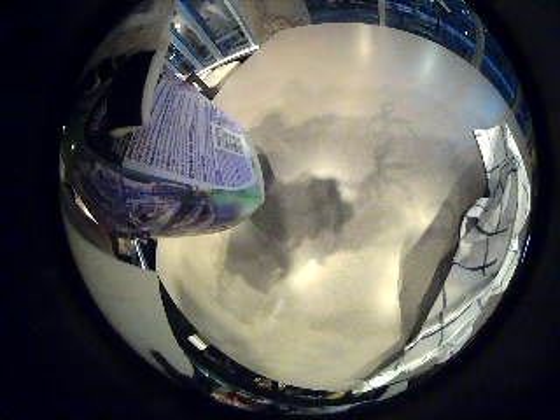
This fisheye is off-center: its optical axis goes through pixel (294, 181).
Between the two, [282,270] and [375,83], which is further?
[375,83]

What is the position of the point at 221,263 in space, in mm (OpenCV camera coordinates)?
(-100, 115, 135)

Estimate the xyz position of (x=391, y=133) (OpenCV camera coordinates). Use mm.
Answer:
(107, -47, 127)

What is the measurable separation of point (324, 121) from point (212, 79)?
194.4 centimetres

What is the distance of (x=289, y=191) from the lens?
14.1 cm

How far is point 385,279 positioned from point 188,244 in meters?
0.28

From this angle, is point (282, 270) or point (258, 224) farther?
point (258, 224)

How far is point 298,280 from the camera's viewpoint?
10.7 centimetres

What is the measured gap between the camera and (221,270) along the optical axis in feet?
0.43

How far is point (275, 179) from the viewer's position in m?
0.15

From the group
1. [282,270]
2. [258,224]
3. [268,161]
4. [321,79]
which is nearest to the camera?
[282,270]

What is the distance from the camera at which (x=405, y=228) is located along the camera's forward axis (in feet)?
0.31

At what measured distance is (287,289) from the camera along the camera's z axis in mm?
106

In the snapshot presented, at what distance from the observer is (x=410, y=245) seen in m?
0.09

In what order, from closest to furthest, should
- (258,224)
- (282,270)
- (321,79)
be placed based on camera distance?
(282,270), (258,224), (321,79)

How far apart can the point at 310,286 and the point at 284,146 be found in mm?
158

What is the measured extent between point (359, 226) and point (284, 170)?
0.323 feet

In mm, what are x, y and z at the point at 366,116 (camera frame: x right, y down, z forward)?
(85, -72, 143)

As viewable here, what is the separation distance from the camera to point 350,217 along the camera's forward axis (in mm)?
115

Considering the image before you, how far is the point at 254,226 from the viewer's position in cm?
13.9

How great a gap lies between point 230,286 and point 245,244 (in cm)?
6.7

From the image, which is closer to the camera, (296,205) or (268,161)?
(296,205)

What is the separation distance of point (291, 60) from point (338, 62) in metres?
0.11
